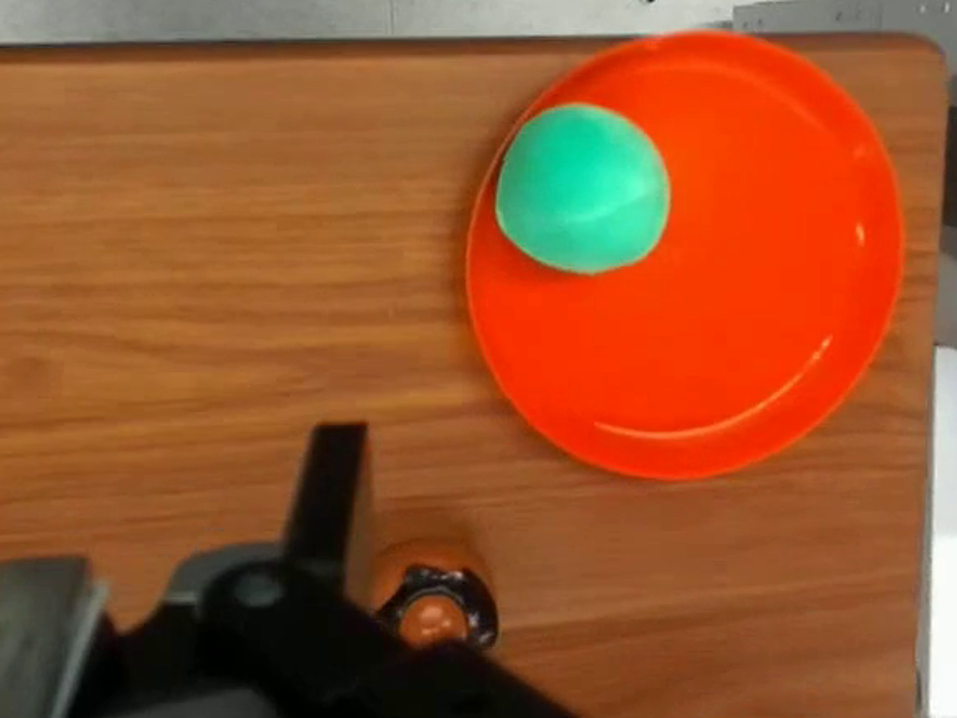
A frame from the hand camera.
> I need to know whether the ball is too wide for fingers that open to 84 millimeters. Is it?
Nope
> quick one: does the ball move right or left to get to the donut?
Left
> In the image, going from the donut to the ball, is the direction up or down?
Up
